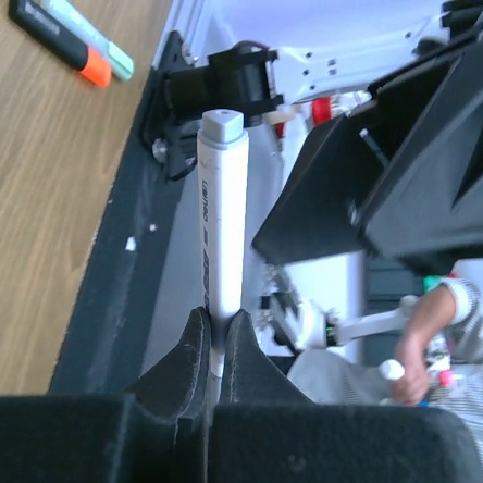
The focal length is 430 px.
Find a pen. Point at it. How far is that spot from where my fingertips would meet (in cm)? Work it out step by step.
Where the fingertips would meet: pixel (223, 320), depth ≈ 14.9 cm
Pen: pixel (51, 42), depth ≈ 35.4 cm
Forward = object depth - fingertip depth = 35.4 - 14.9 = 20.5 cm
Right of the fingertips ≈ -15.3 cm
Down from the fingertips ≈ -20.6 cm
Straight-line distance = sqrt(forward^2 + right^2 + down^2) = sqrt(20.5^2 + (-15.3)^2 + (-20.6)^2) = 32.8 cm
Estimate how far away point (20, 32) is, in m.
0.334
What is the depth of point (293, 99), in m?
0.494
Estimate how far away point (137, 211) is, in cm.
48.4
